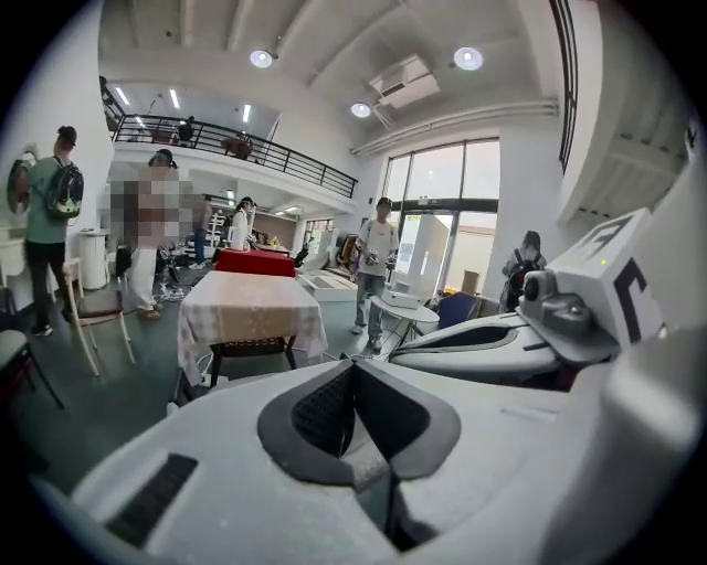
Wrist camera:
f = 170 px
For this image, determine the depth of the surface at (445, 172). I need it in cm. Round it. 353
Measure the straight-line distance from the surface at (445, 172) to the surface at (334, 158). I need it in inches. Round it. 136
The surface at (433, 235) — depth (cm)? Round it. 292
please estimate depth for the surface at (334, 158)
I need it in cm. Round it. 477
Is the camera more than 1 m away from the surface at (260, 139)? yes
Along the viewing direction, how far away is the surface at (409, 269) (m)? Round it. 3.06
